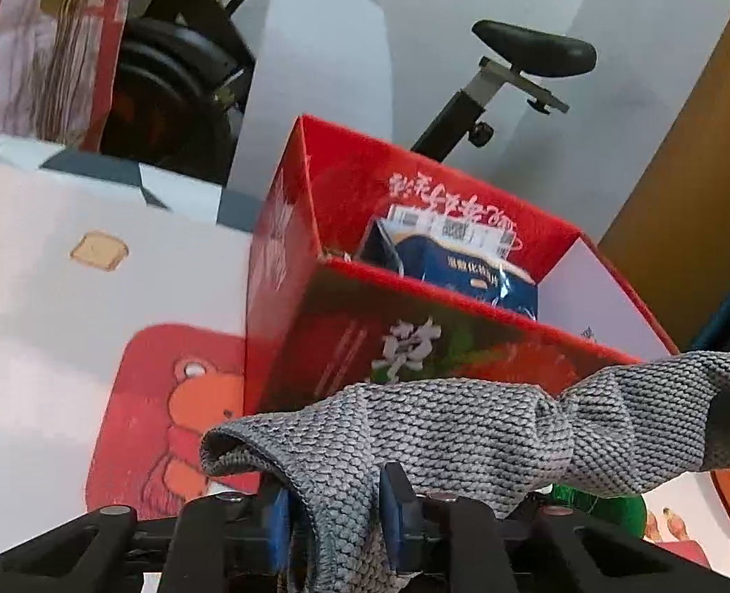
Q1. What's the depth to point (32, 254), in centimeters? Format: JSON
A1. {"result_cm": 33.6}

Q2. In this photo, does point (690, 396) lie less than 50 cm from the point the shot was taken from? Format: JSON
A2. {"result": true}

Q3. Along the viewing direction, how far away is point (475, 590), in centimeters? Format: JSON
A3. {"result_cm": 6.5}

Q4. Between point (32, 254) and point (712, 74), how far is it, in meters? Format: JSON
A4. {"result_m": 0.950}

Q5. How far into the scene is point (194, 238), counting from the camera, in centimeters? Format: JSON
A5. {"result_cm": 44.2}

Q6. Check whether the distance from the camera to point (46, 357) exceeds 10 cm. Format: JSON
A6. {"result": true}

